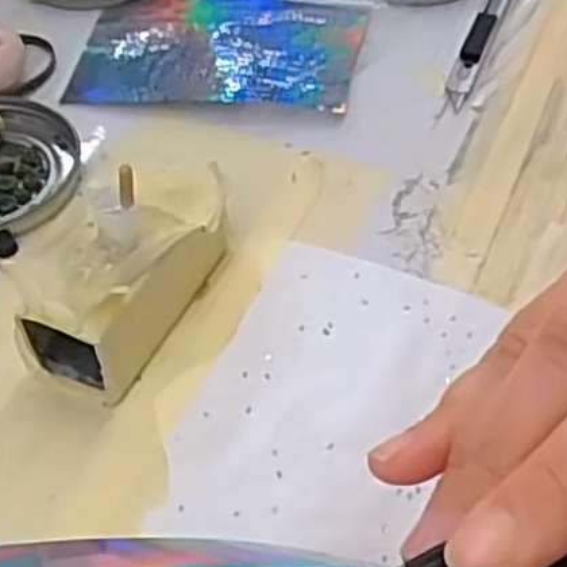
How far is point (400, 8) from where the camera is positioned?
432 mm

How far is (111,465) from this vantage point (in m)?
0.269

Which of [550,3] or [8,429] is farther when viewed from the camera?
[550,3]

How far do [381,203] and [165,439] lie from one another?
0.425 ft

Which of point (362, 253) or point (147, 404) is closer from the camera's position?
point (147, 404)

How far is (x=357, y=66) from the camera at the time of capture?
0.408 m

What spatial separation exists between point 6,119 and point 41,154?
0.029 m

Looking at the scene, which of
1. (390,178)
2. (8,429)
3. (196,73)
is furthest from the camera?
(196,73)

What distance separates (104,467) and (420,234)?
144 millimetres

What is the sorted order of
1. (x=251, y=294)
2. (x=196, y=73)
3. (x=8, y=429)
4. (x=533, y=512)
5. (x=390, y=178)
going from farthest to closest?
(x=196, y=73), (x=390, y=178), (x=251, y=294), (x=8, y=429), (x=533, y=512)

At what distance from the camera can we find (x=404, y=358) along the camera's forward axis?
11.52 inches

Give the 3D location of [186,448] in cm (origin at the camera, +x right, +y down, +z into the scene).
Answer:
(-3.0, 5.1, 27.1)

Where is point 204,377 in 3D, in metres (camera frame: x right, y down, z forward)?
(-0.025, 0.031, 0.288)

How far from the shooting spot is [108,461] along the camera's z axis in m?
0.270

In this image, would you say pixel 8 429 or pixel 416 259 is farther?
pixel 416 259

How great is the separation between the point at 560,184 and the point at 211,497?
0.186 m

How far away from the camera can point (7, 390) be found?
0.955ft

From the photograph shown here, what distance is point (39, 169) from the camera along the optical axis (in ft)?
1.193

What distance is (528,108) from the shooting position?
37.6 cm

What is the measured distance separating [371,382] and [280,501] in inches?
2.07

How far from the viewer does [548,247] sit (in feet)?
1.062

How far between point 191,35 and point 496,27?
0.139 m

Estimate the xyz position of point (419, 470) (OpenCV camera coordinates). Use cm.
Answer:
(2.7, 3.8, 17.4)
